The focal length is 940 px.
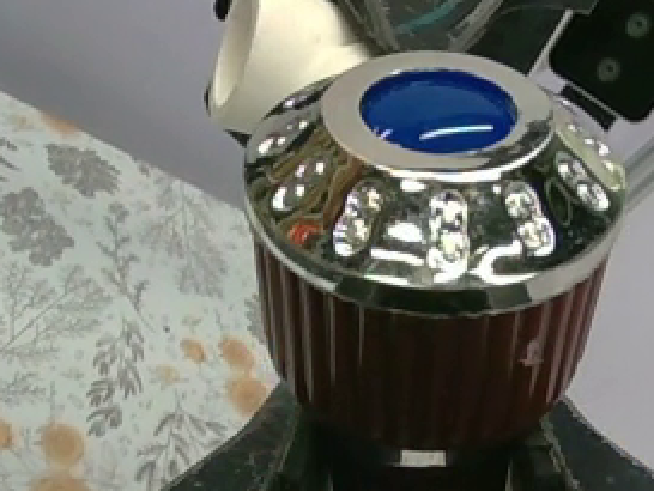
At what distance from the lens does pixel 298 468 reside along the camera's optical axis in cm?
10.0

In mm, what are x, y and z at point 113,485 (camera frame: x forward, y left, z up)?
(591, 130, -147)

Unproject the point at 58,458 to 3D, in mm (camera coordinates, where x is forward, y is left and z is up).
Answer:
(581, 159, -128)

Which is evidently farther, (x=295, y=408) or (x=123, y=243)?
(x=123, y=243)

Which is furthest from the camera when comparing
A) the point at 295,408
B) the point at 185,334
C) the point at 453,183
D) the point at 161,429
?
the point at 185,334

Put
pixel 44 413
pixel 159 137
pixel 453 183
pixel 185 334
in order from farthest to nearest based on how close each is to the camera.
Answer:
1. pixel 159 137
2. pixel 185 334
3. pixel 44 413
4. pixel 453 183

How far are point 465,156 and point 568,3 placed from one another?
201 millimetres

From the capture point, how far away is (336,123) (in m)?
0.093

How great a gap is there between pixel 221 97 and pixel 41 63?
2.180 feet

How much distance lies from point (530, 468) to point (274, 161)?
4.2cm

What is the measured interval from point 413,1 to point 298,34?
1.10 inches

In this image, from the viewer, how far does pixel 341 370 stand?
93 millimetres

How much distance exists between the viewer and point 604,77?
1.037 feet

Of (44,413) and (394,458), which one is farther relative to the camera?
(44,413)

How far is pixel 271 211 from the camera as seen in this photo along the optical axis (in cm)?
9.0

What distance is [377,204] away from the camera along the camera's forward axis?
0.086 m

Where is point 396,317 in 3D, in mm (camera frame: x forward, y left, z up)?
(85, -6, -6)

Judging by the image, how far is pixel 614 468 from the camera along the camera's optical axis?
95mm

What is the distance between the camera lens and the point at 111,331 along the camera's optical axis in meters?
0.675

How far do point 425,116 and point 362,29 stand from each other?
111 mm

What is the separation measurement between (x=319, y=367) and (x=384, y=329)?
12mm

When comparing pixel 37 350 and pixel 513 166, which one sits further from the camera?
pixel 37 350

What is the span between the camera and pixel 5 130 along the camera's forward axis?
29.62 inches
